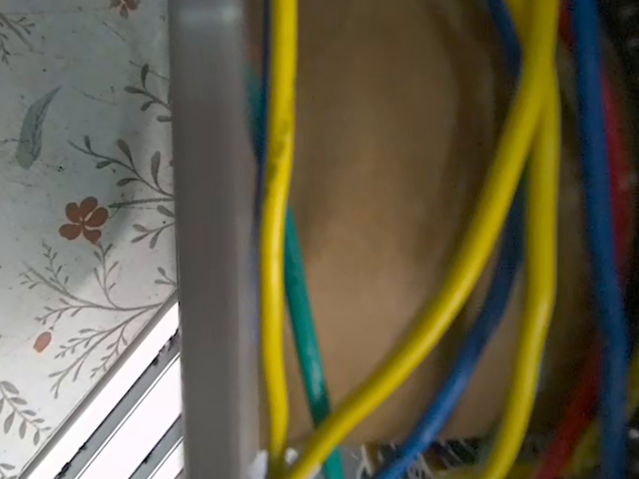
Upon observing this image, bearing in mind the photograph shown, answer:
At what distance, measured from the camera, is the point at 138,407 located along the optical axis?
274 millimetres

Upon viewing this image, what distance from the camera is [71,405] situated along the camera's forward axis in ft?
0.838

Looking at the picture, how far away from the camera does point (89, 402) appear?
26.0 centimetres

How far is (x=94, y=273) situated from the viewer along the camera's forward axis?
248mm

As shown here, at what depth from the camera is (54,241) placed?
235 mm

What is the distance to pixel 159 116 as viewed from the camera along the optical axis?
24.8 cm

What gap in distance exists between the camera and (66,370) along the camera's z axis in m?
0.250
